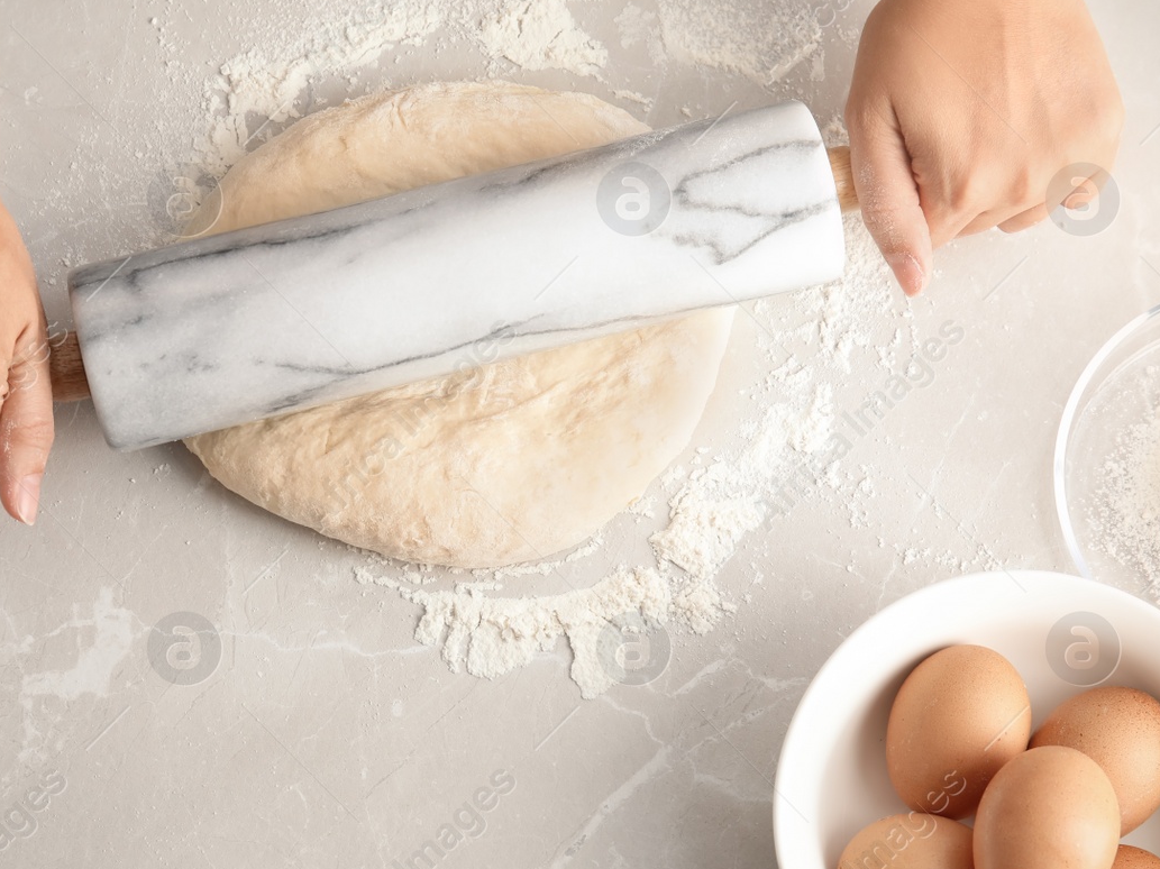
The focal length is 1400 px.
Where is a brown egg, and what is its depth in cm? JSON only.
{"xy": [1044, 835], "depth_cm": 41.0}
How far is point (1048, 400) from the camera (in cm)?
53.9
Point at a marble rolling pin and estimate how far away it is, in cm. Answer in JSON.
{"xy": [455, 274], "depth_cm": 44.8}
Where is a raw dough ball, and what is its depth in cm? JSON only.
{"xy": [493, 413], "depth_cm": 50.2}
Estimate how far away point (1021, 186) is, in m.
0.490
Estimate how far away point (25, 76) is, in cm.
56.8
